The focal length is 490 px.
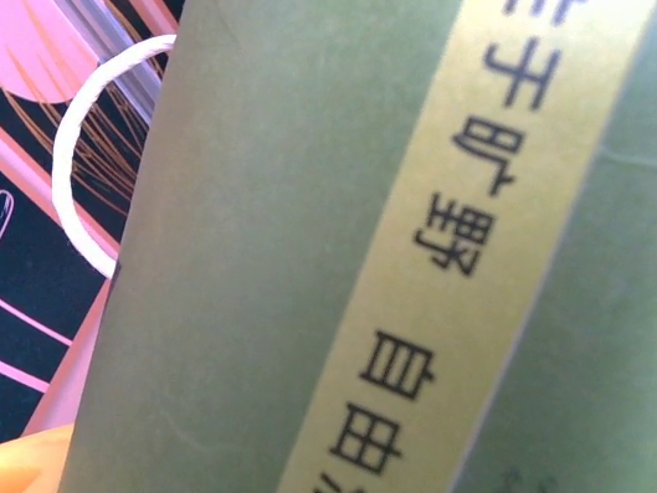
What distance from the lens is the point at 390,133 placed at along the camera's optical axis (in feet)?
0.178

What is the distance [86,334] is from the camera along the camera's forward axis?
0.547 m

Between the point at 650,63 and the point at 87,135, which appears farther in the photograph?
the point at 87,135

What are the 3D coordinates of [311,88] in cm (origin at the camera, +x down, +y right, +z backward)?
(-1.8, -0.2, -5.5)

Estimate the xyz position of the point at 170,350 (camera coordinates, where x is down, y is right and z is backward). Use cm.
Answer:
(1.3, -1.9, -5.8)

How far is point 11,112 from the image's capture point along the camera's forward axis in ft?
1.740

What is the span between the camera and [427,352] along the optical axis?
54mm

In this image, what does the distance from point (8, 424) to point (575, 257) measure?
0.539 m

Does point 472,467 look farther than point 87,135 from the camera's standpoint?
No

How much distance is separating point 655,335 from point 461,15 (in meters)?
0.039

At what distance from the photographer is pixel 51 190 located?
1.812 feet

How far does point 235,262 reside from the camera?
5.6 cm

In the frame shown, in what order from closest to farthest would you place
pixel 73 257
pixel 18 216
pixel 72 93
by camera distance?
pixel 18 216
pixel 73 257
pixel 72 93

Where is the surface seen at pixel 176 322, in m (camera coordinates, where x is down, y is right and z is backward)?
(0.009, -0.018, -0.058)

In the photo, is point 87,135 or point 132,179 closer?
point 87,135

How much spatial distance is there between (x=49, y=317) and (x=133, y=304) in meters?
0.534

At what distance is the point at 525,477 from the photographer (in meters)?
0.053

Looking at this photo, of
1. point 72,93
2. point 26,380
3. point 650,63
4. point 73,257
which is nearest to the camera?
point 650,63

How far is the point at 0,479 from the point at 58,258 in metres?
0.541

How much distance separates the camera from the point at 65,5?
24.99 inches

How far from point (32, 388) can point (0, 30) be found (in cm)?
40.5

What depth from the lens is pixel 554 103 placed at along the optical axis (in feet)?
0.172

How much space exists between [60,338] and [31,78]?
31.0cm
